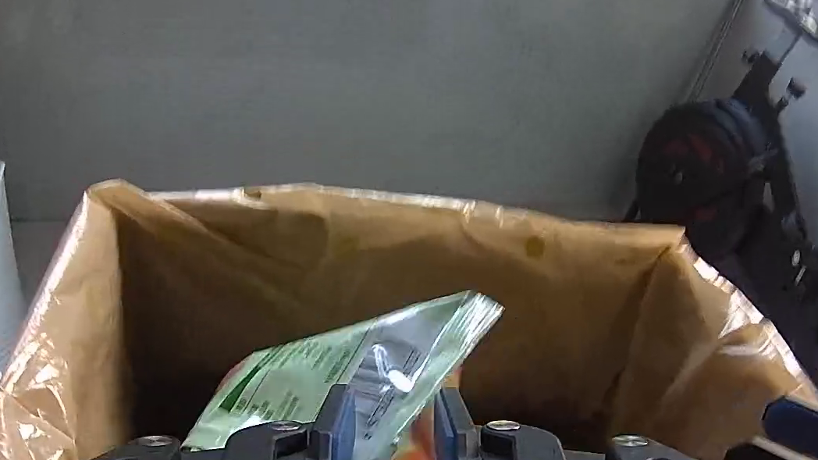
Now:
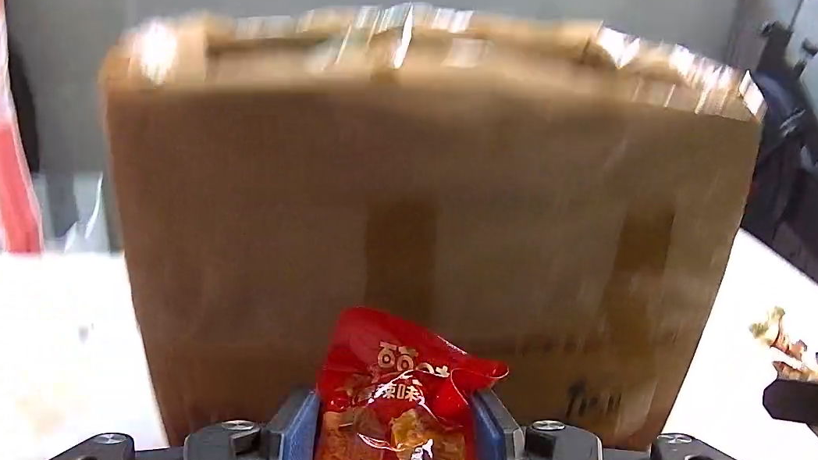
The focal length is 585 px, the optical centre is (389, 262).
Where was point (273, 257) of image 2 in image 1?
out of view
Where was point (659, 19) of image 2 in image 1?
[637, 18]
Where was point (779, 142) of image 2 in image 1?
[745, 176]
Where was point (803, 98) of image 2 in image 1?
[778, 138]
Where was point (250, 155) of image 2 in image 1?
out of view
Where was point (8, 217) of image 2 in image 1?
out of view
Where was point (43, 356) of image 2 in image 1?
out of view
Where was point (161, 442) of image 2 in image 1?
out of view
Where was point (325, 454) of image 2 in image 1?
out of view
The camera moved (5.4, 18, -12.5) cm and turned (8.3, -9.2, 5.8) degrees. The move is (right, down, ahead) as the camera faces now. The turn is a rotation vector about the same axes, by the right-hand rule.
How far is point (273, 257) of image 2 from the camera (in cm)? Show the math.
Match in image 1: out of view, so can't triangulate
Depth by eye: about 23.4 cm
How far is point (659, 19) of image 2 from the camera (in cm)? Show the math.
Match in image 1: (637, 18)
Lens distortion: too large to triangulate
Depth by eye: about 156.8 cm
